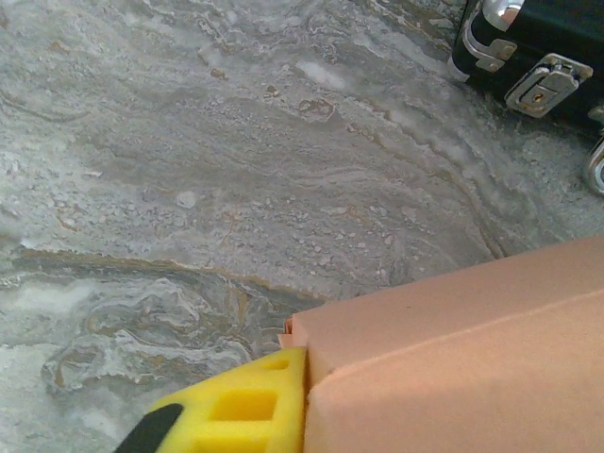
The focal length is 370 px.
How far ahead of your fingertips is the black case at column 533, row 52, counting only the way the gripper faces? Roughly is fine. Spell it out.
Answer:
fifteen centimetres
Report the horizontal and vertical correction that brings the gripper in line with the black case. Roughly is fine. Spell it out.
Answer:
twelve centimetres to the right, seven centimetres up
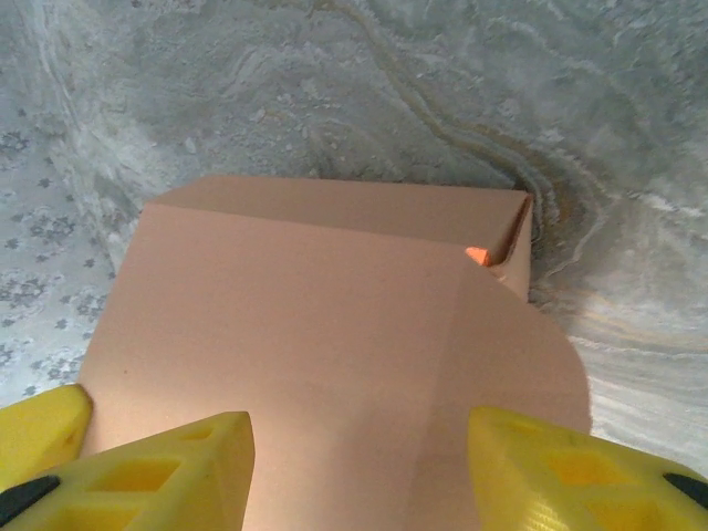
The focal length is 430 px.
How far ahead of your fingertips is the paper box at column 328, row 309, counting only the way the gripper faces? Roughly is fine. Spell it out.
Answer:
four centimetres
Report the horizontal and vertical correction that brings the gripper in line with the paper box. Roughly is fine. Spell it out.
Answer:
one centimetre to the left, zero centimetres up
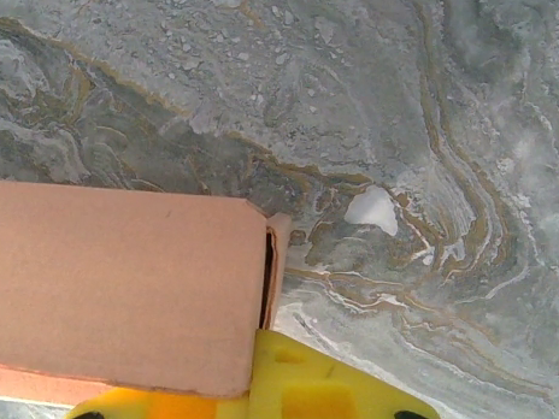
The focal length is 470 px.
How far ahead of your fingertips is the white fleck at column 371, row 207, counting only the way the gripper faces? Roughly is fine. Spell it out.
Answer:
ten centimetres
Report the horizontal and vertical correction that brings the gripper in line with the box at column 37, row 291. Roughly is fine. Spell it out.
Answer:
four centimetres to the left, two centimetres up
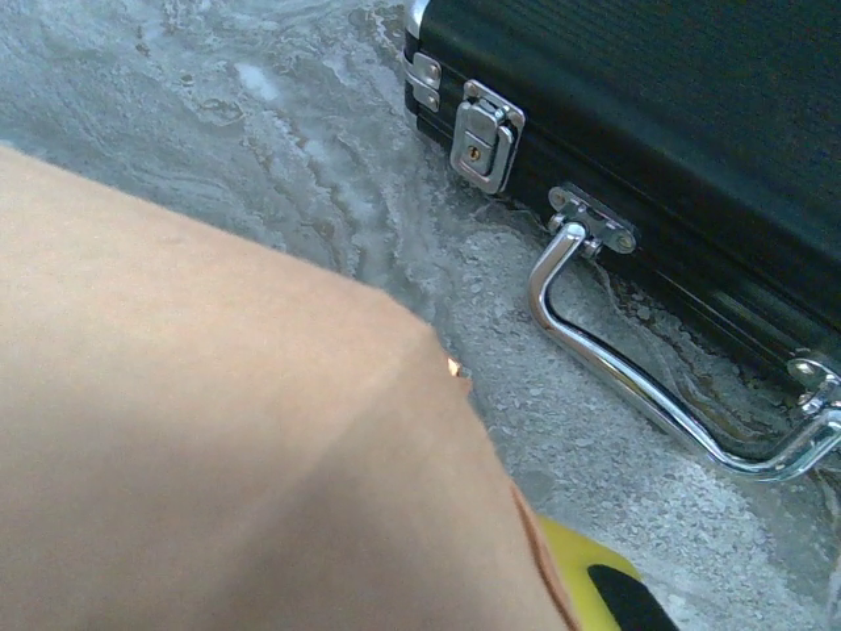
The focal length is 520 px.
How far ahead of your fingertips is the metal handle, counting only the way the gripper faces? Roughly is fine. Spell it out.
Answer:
five centimetres
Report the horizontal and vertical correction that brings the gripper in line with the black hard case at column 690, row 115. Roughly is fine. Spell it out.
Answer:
eight centimetres to the right, six centimetres up
